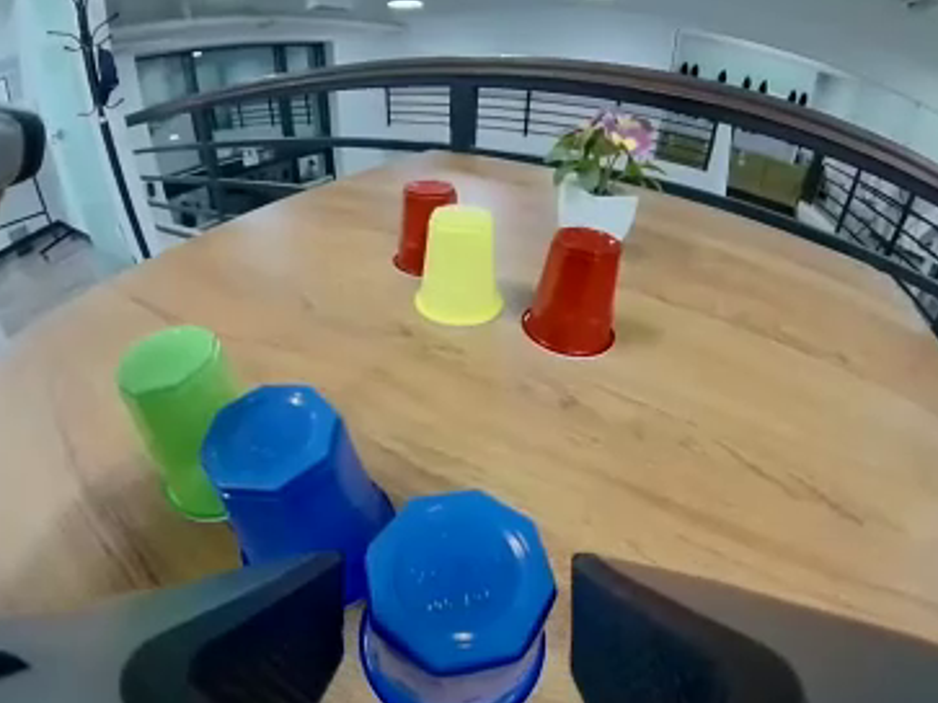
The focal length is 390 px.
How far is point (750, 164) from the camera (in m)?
4.106
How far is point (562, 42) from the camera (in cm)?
423.4
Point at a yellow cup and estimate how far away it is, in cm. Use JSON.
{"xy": [458, 293], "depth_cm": 29.4}
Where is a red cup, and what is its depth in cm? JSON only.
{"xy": [572, 316], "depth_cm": 26.2}
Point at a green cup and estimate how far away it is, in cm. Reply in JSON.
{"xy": [177, 383], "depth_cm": 13.3}
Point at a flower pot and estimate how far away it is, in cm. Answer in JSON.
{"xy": [608, 215], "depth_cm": 38.7}
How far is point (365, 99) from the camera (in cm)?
554.8
